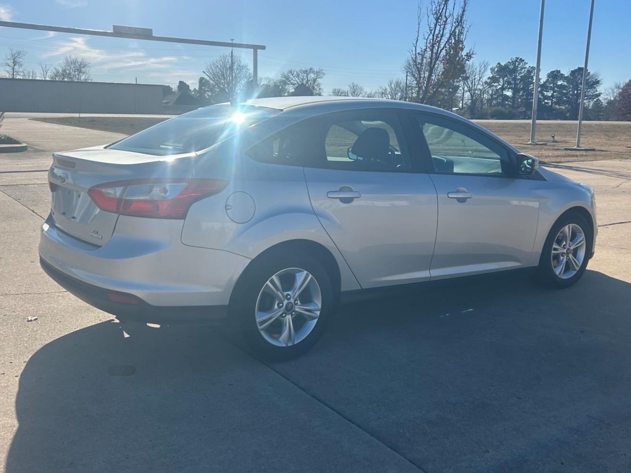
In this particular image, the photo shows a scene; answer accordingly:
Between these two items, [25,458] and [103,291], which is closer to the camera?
[25,458]

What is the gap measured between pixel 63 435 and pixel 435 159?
321 cm

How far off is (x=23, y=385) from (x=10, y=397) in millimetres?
164

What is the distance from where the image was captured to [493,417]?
11.3ft

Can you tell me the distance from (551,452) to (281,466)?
135 cm

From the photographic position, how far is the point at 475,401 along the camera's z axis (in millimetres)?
3627

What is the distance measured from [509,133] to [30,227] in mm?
37730

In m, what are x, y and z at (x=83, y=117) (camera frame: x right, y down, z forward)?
(-20.42, -10.48, 54.95)

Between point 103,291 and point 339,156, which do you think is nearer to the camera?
point 103,291

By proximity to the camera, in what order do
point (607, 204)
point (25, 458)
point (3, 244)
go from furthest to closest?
point (607, 204)
point (3, 244)
point (25, 458)

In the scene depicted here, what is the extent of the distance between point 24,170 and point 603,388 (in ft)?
43.2

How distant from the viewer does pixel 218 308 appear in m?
3.77

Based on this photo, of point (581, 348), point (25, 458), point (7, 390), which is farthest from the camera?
point (581, 348)

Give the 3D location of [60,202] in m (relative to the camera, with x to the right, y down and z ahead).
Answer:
(-1.71, -0.23, 4.20)

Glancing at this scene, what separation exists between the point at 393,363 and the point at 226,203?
5.07 feet

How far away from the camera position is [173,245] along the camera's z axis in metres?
3.58

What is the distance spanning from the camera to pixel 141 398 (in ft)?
11.6

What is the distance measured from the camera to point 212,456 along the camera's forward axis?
299 cm

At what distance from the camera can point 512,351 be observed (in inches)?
173

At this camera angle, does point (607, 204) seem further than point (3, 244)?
Yes

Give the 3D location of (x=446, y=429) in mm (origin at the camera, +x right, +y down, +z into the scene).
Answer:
(697, 1026, 3304)

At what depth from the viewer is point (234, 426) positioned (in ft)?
10.7

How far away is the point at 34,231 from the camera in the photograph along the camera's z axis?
7.43 metres
